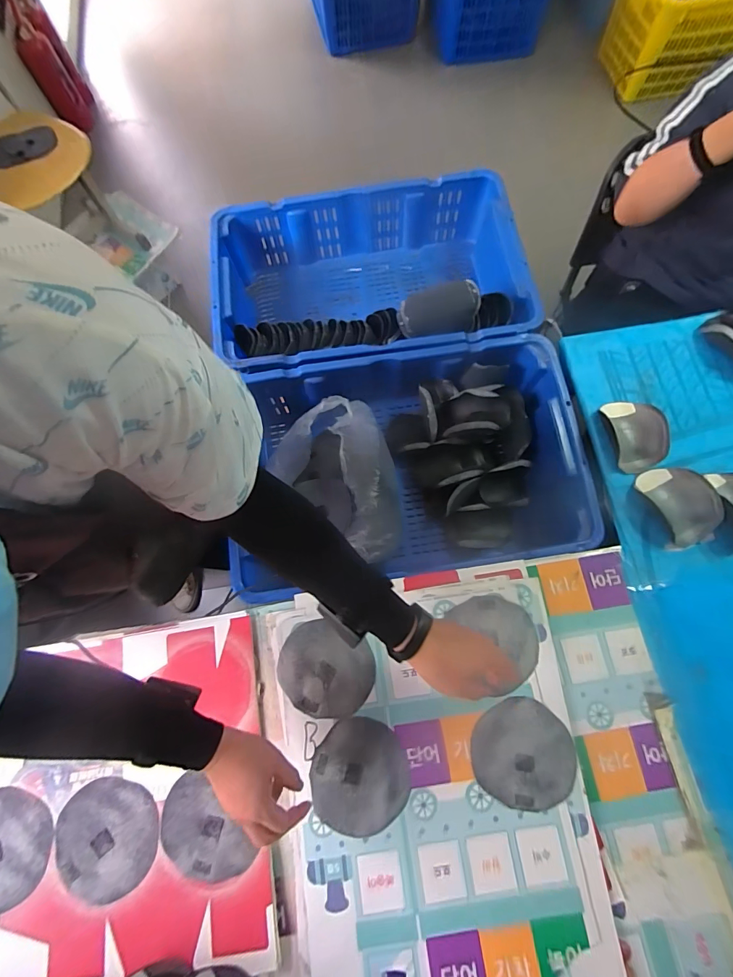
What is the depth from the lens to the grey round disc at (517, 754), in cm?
60.1
